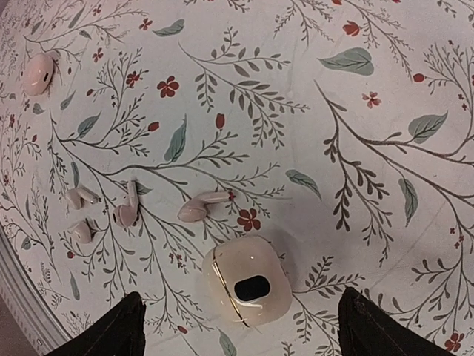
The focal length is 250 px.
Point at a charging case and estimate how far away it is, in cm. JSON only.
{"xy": [249, 285], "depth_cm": 12.2}
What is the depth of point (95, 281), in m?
0.183
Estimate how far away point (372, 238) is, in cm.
12.8
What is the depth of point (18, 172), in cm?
22.1
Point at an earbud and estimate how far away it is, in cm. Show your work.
Pixel: (193, 211)
Endpoints: (181, 219), (222, 192)
Apparent span = sqrt((222 - 181)**2 + (219 - 192)**2) = 49 px
True span ~ 2.9 cm
Distance from the camera = focal length * true span / apparent span = 250 * 2.9 / 49 = 14.8 cm
